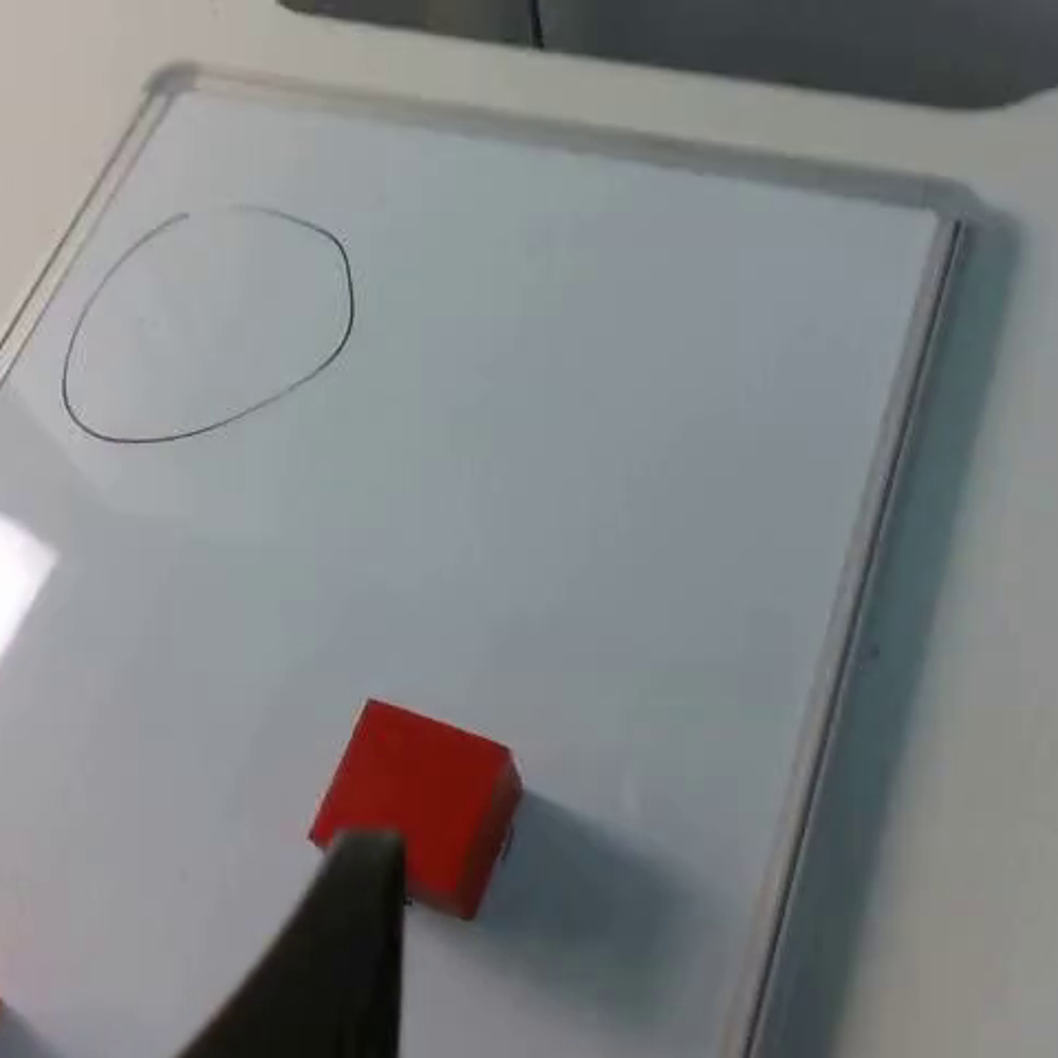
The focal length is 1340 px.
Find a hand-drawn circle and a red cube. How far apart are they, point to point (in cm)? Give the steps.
Hand-drawn circle: at (223, 309), depth ≈ 58.4 cm
Red cube: at (419, 776), depth ≈ 41.7 cm
Offset across the image ≈ 19.8 cm
Depth offset = 58.4 − 41.7 = 16.7 cm
Total distance = √(offset across the image² + depth offset²) = √(19.8² + 16.7²) = 25.9 cm
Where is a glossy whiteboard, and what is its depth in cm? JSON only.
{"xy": [492, 428], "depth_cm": 53.0}
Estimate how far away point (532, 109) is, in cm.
60.4
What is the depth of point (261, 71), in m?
0.645
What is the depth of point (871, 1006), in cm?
41.8
